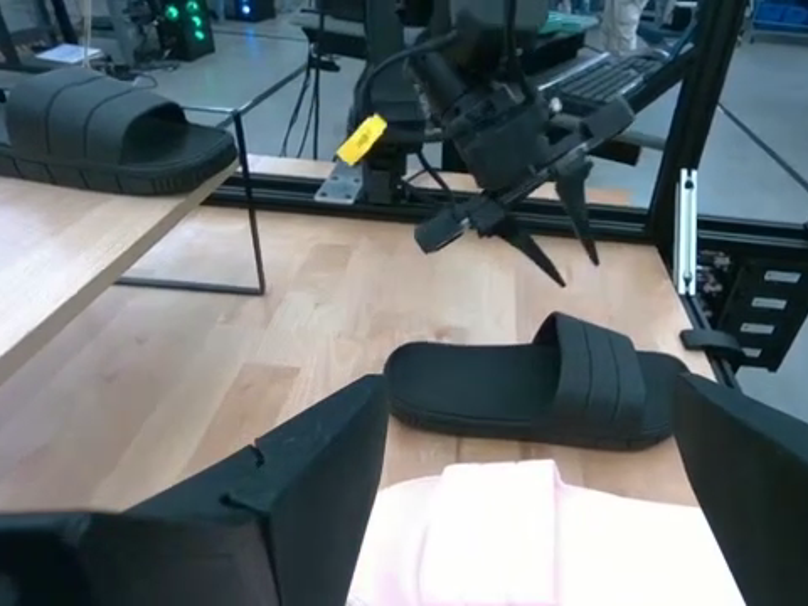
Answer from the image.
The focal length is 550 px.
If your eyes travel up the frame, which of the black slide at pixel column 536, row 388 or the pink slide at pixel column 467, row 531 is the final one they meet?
the black slide
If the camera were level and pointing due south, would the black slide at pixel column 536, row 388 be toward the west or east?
west
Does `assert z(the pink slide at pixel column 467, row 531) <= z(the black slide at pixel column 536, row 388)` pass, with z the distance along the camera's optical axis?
yes
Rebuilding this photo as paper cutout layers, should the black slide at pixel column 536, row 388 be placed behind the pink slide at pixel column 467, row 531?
yes
